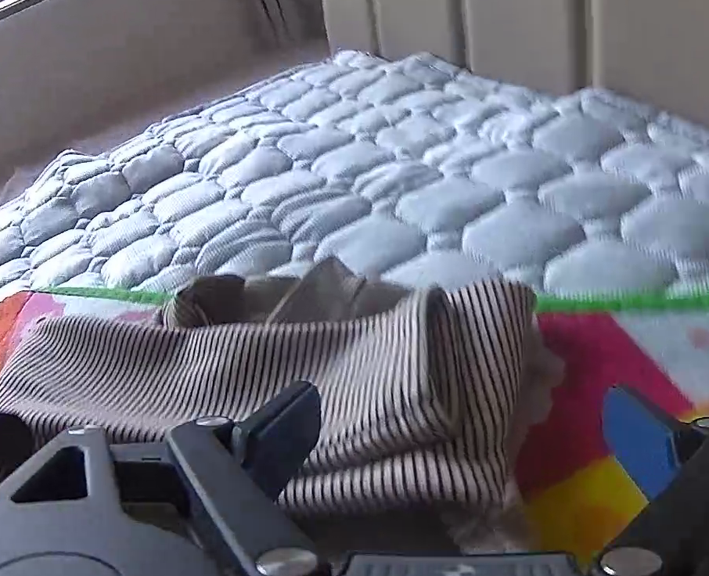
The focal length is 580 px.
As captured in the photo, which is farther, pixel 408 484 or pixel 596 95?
pixel 596 95

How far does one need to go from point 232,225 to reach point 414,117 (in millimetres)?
233

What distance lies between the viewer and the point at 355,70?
2.522ft

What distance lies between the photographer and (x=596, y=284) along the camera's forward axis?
0.322 m

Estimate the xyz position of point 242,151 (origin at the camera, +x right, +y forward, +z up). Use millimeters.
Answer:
(-121, 603, 142)

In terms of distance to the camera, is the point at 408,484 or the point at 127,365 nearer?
the point at 408,484

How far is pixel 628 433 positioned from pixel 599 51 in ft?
1.712

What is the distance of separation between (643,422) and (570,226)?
0.296 meters

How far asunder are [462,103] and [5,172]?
124.5cm

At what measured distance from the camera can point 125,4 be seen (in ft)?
4.683

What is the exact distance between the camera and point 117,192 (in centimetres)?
62.4

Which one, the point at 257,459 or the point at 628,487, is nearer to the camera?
the point at 257,459

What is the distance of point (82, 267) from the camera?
49.4 cm

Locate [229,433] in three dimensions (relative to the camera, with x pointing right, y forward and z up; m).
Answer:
(-0.023, 0.101, -0.026)

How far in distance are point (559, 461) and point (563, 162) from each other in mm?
291

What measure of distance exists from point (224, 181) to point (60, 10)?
1.236 metres

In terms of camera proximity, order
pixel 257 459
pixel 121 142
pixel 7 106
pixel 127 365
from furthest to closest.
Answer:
1. pixel 7 106
2. pixel 121 142
3. pixel 127 365
4. pixel 257 459

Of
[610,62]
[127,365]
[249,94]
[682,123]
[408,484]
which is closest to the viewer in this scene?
[408,484]

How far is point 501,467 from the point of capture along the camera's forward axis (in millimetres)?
203

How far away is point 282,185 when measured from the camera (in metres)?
0.508

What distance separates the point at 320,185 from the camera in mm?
499

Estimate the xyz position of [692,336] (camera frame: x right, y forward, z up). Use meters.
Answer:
(0.170, 0.261, -0.027)

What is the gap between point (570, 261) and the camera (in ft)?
1.137
